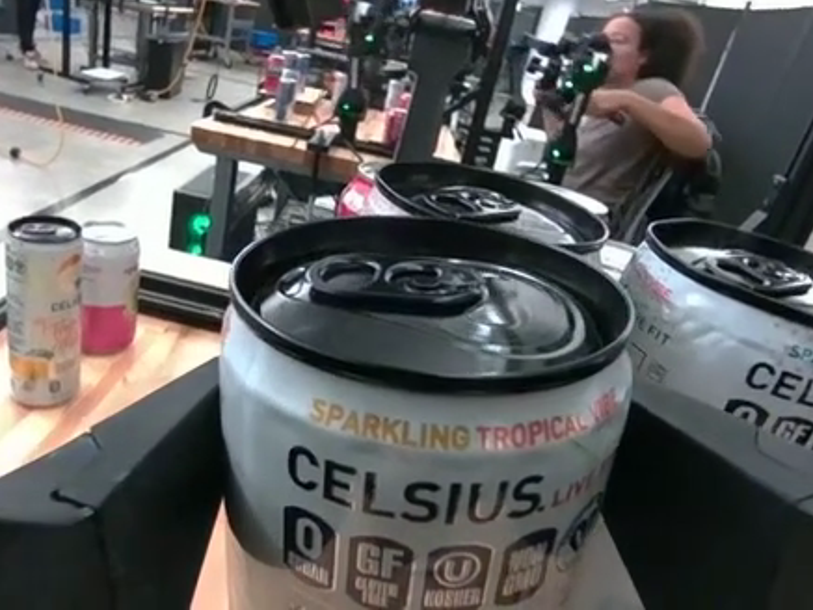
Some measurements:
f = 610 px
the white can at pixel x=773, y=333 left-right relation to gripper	Right.
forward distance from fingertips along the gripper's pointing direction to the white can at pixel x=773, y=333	0.005 metres.
